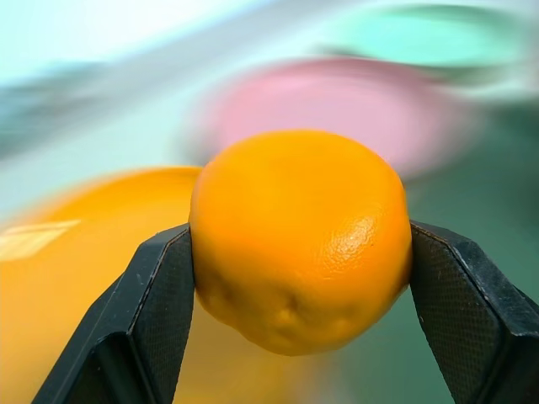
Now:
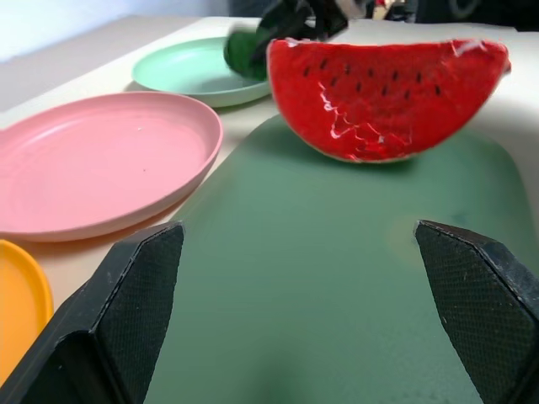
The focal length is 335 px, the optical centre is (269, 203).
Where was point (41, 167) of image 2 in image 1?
[263, 121]
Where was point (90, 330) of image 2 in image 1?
on the gripper
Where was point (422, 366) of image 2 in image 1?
out of view
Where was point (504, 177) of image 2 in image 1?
out of view
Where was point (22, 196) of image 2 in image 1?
hidden
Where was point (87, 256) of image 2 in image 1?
hidden
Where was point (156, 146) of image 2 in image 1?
[370, 115]
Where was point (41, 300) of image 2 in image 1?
hidden
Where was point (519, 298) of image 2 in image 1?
on the gripper
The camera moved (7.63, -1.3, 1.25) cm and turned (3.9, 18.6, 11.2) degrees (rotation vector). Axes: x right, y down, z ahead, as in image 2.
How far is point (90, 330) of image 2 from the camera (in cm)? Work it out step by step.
Match in image 1: it moves with the camera, so can't triangulate
Estimated depth ≈ 5.5 cm
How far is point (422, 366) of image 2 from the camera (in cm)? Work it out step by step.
Match in image 1: out of view, so can't triangulate
Estimated depth ≈ 14.3 cm
